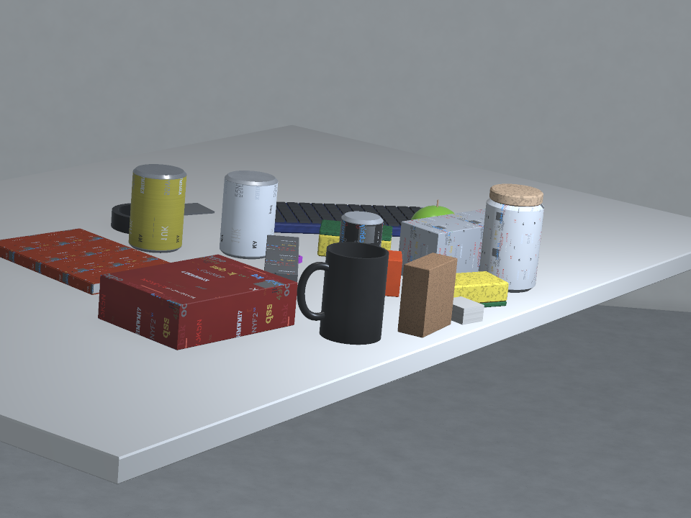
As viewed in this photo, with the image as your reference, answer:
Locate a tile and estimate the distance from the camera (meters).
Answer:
(196, 209), 3.181 meters

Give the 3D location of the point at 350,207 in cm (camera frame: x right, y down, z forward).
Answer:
(0.8, -7.8, 322.2)

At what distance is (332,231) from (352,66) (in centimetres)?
306.6

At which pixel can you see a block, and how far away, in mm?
(466,311), 2731 mm

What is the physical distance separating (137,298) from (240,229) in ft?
1.290

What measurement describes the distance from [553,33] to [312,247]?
3.085 metres

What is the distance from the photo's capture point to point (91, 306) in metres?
2.673

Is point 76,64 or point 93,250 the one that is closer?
point 93,250

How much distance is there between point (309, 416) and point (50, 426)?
2834 mm

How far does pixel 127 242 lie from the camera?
2982mm

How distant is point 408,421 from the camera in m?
5.087

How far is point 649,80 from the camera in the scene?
19.809 feet

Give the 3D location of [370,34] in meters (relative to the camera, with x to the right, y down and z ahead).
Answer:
(0.070, -0.630, 5.989)

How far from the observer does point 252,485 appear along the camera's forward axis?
459.6 cm

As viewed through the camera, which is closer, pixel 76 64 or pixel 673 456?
pixel 673 456

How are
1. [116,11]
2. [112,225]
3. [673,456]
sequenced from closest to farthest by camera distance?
[112,225], [673,456], [116,11]

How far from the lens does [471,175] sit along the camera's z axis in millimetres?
3582

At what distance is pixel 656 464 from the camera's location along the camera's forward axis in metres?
4.945

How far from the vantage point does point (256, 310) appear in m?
2.612
